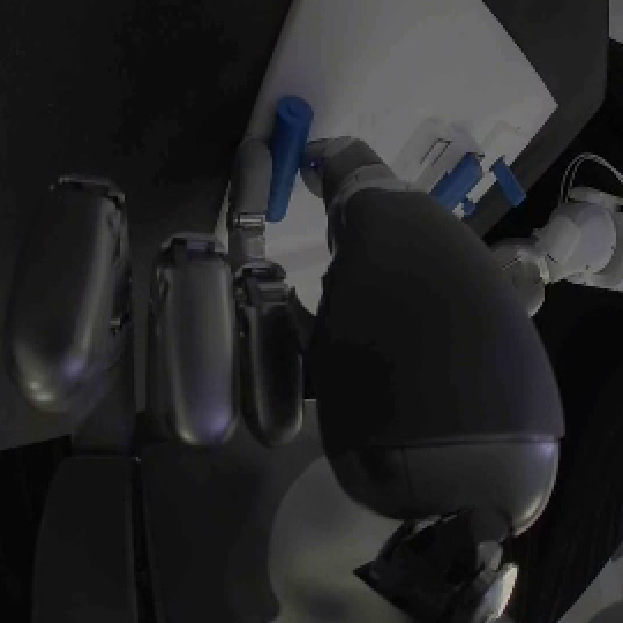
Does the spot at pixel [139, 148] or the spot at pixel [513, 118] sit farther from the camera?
spot at pixel [513, 118]
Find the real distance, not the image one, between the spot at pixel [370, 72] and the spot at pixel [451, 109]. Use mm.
84
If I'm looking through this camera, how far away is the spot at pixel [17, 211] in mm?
83
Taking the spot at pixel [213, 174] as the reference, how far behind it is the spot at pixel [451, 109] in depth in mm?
44
